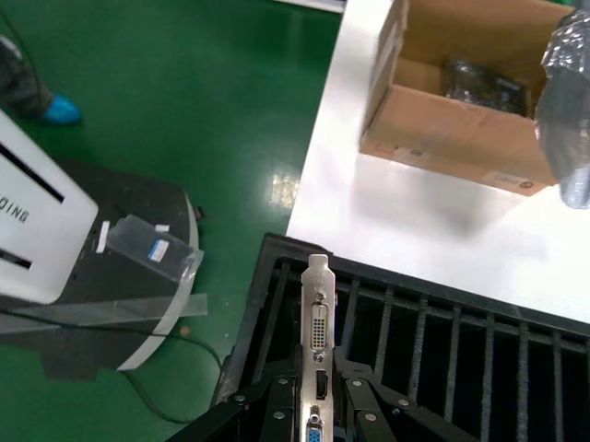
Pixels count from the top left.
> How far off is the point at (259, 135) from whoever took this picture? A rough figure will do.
1.35 meters
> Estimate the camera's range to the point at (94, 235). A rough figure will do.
0.93 meters
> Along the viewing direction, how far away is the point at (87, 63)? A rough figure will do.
1.37 meters
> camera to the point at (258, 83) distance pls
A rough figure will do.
1.43 meters
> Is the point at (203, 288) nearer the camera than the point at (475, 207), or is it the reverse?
the point at (475, 207)
